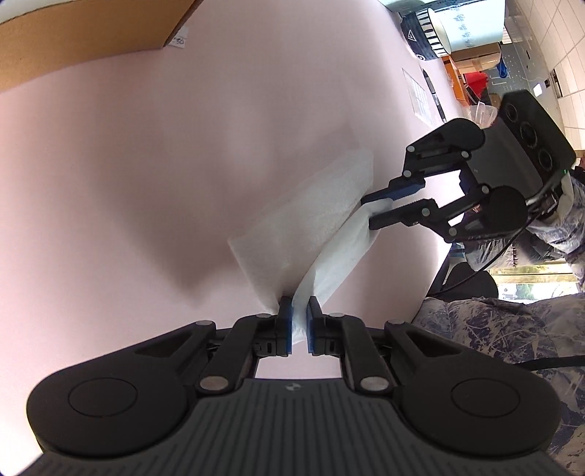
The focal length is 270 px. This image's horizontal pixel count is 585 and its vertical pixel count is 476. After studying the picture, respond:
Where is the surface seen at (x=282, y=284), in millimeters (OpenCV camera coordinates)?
(-7, 28, 162)

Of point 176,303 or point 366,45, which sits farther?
point 366,45

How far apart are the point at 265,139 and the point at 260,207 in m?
0.043

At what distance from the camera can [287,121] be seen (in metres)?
0.173

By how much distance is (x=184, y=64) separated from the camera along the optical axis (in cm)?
11.8

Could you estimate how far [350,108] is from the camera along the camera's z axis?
23.3 cm

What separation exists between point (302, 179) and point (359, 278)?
0.325 feet

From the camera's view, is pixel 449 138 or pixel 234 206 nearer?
pixel 234 206

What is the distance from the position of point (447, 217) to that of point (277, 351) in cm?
17.4

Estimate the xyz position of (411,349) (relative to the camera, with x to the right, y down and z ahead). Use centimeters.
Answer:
(3.6, 3.4, 7.4)

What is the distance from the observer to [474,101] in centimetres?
129.4

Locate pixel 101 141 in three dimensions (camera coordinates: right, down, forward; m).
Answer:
(-0.083, -0.041, 0.091)

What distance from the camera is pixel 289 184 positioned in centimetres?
17.1

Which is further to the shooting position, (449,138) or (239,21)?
(449,138)

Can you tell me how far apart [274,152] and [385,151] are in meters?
0.167

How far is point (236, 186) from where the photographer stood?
14.3 centimetres

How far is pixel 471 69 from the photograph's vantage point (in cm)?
101.1

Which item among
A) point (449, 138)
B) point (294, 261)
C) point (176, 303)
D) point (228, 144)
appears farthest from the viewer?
point (449, 138)

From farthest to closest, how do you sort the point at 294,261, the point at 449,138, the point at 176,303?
the point at 449,138 > the point at 294,261 > the point at 176,303

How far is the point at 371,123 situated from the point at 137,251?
0.250 meters

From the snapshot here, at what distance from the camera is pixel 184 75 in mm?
119

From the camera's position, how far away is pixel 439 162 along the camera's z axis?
0.700 feet

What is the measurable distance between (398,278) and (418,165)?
0.126 meters
